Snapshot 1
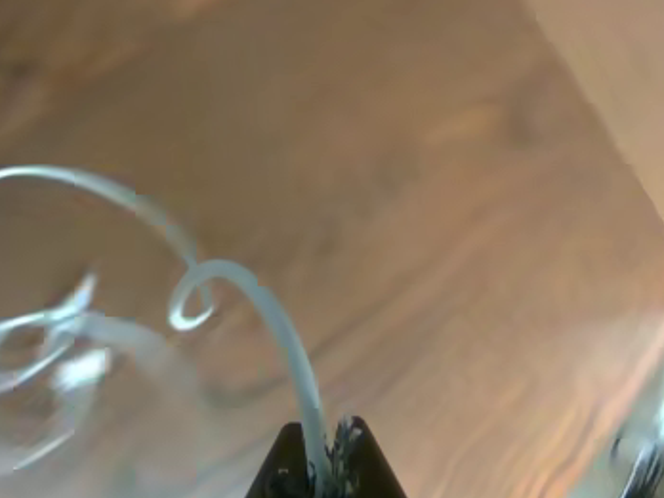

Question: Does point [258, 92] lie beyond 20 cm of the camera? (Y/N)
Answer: Y

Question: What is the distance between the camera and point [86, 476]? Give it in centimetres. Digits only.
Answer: 33.9

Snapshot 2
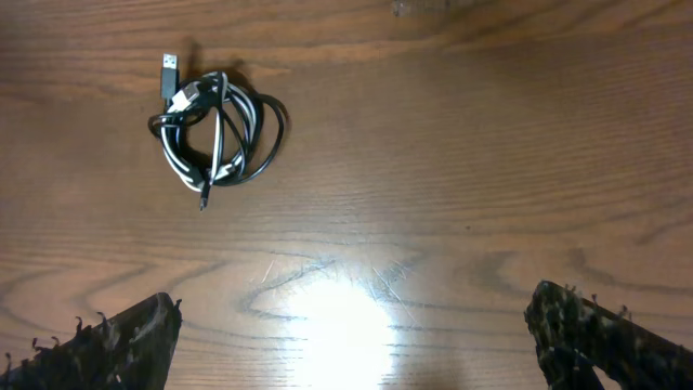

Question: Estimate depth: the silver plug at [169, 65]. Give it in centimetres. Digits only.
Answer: 31.2

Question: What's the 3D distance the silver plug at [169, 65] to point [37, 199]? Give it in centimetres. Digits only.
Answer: 22.9

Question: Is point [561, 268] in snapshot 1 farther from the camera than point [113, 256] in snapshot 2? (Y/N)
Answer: Y

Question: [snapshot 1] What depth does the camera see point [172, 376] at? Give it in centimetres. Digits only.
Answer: 36.6

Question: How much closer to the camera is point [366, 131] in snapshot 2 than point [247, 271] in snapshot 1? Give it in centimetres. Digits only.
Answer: 7.1

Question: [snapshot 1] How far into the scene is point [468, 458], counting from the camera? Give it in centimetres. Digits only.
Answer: 44.8

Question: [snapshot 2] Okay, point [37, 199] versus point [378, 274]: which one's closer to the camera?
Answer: point [378, 274]

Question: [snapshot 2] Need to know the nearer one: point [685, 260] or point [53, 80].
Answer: point [685, 260]

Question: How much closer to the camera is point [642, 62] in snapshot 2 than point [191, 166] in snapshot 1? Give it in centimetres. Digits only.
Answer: 10.2

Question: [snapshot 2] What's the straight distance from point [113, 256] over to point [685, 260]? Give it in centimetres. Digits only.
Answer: 53.9

